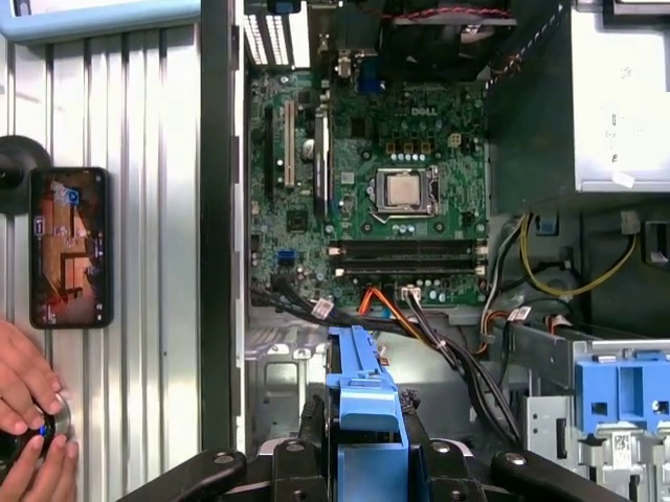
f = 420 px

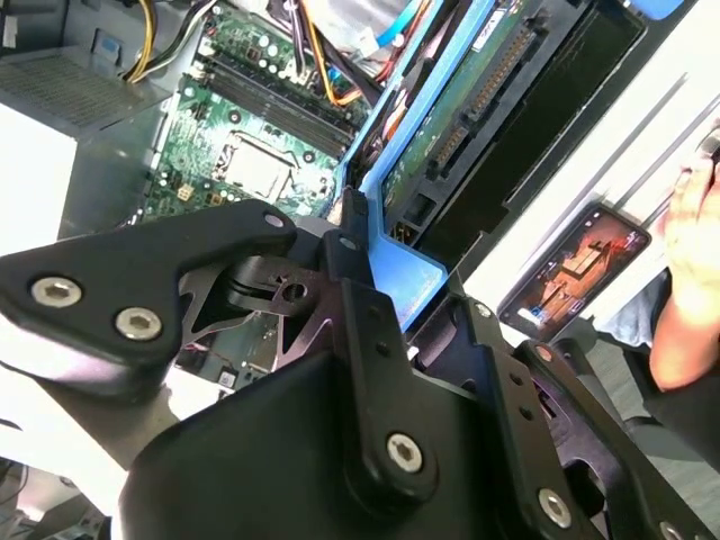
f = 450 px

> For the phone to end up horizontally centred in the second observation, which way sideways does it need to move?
left
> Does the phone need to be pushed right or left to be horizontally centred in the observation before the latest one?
right
